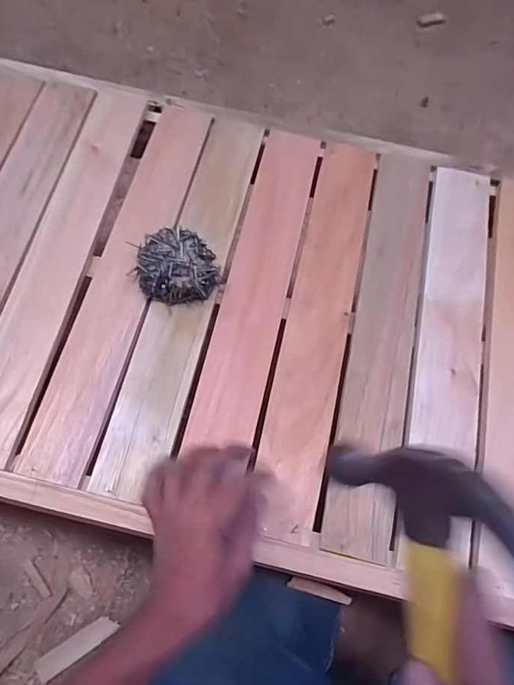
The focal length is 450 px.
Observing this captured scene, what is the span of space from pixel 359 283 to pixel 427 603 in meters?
0.395

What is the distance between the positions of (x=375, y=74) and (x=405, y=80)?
76 mm

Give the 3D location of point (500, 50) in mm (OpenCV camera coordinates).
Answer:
(625, -736, 1352)

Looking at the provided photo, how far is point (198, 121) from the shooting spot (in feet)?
2.157

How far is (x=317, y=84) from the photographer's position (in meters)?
1.279

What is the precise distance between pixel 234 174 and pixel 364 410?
349 mm

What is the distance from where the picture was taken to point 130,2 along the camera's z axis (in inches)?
51.48

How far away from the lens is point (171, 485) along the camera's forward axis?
386 mm

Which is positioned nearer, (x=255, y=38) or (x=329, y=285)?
(x=329, y=285)

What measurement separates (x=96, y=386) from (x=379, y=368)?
0.312 metres

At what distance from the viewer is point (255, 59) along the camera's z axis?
50.11 inches

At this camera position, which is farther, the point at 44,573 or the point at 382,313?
the point at 44,573

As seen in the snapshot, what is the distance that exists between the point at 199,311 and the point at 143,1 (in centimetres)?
117.6

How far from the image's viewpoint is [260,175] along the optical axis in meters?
0.628

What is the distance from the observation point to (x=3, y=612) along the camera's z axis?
661 millimetres

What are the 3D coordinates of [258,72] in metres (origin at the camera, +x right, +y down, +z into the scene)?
(-0.003, -0.659, 1.261)

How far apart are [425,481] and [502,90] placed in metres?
1.385

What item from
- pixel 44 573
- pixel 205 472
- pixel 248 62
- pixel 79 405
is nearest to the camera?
pixel 205 472

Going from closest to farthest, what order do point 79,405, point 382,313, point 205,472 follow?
point 205,472 < point 79,405 < point 382,313

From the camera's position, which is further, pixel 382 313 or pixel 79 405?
pixel 382 313

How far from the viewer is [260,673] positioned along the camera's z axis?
447 mm

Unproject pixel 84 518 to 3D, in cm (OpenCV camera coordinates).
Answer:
(-17.1, 17.5, 41.1)

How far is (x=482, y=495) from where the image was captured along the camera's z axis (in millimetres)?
222
